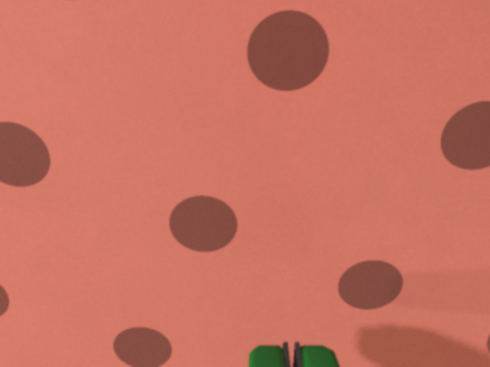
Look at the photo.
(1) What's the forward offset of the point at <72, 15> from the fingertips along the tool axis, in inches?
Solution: About 0.7 inches along the axis.
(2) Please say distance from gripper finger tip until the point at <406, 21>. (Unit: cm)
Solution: I'd put it at 5.7 centimetres.
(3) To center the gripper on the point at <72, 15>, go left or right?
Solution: Left.
